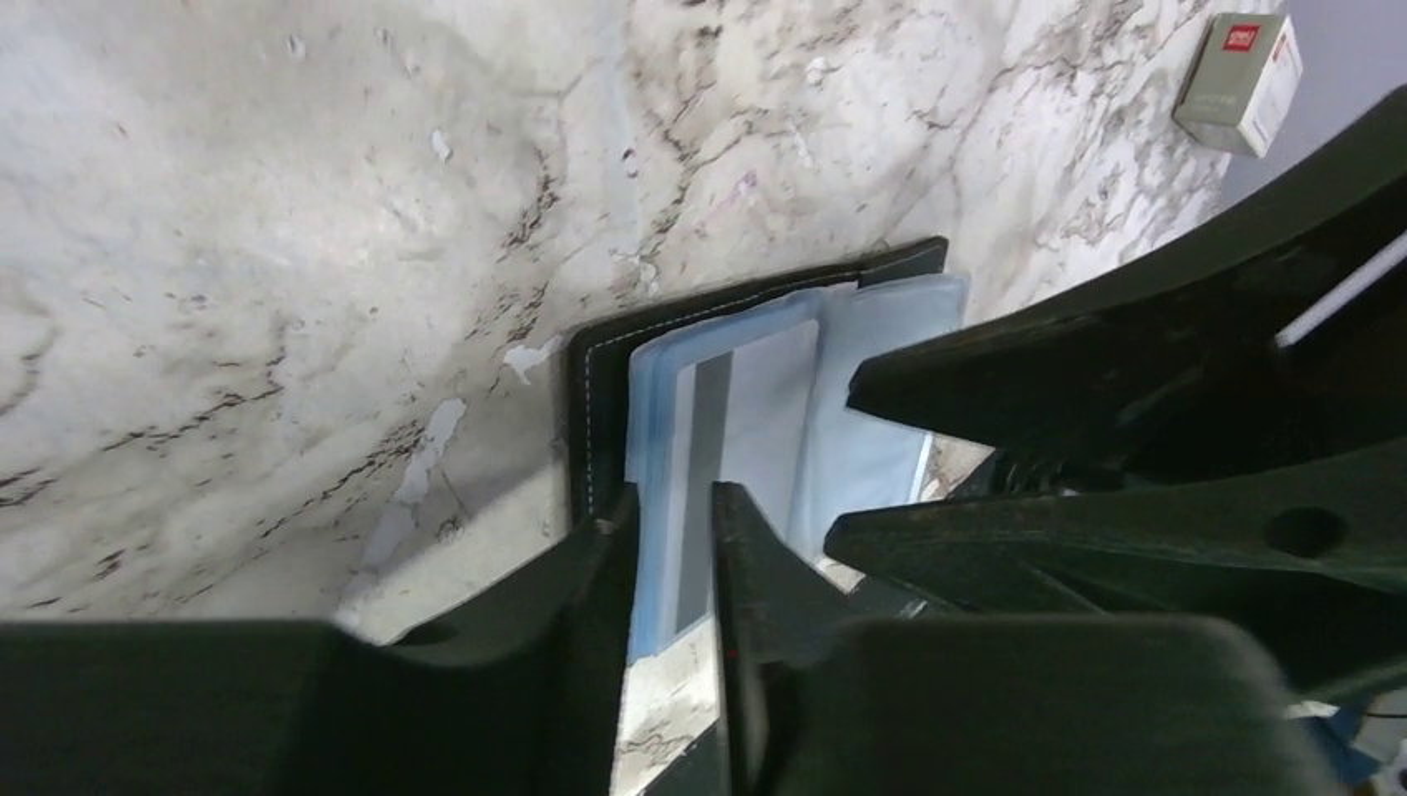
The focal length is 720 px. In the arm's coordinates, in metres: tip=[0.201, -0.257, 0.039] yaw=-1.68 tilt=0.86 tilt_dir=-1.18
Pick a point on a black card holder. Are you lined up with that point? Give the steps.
Black card holder: pixel (603, 344)
Going straight down, the gripper lands at: (609, 457)
Error right in the picture ≈ 0.002 m
Error up in the picture ≈ 0.026 m
Picture right, in the arm's axes = (cos(yaw), sin(yaw)) = (cos(-1.68), sin(-1.68)) = (-0.109, -0.994)
Picture up, in the arm's axes = (-sin(yaw), cos(yaw)) = (0.994, -0.109)
Move = error right · picture right + error up · picture up = 0.002 · (-0.109, -0.994) + 0.026 · (0.994, -0.109) = (0.026, -0.005) m
Target = tip + move = (0.201, -0.257) + (0.026, -0.005) = (0.227, -0.262) m
Distance to move = √(0.026² + (-0.005)²) = 0.026 m
Lined up (within 0.02 m)? 0.026 ≥ 0.02, so no
